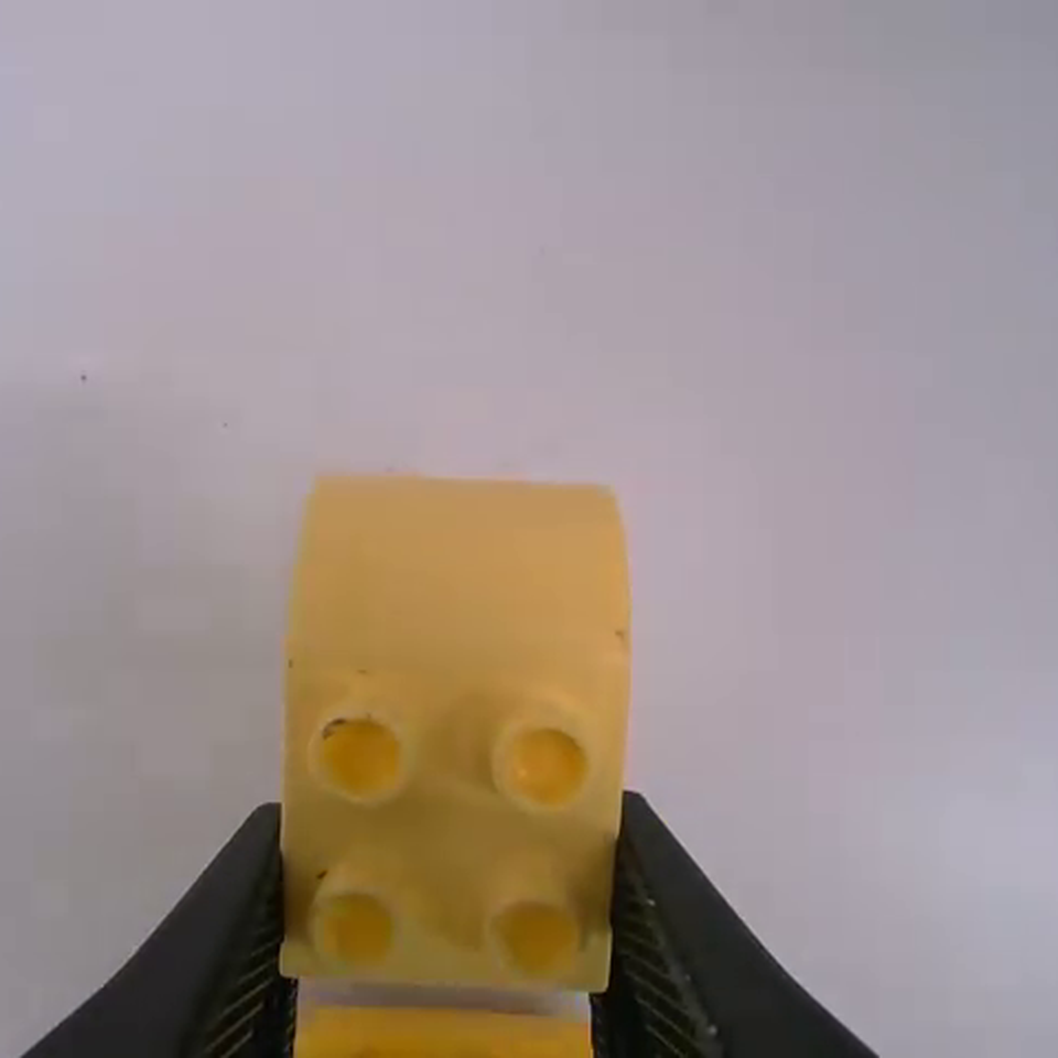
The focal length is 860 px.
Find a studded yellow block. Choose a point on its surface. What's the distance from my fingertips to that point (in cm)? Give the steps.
Where the fingertips would meet: at (444, 849), depth ≈ 9.5 cm
Studded yellow block: at (457, 616), depth ≈ 7.5 cm
Ahead = object depth - fingertip depth = 7.5 - 9.5 = -2.0 cm
Right of the fingertips ≈ 0.1 cm
Down from the fingertips ≈ -2.8 cm
Straight-line distance = sqrt(ahead^2 + right^2 + down^2) = sqrt((-2.0)^2 + 0.1^2 + (-2.8)^2) = 3.4 cm
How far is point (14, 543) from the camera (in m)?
0.146
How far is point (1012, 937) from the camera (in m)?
0.161
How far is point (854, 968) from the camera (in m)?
0.157
